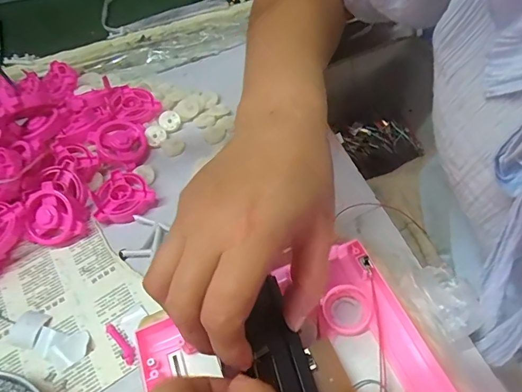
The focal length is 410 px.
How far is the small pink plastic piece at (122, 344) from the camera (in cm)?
30.5
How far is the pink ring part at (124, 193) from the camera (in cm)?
38.0
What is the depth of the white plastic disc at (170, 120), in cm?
44.0
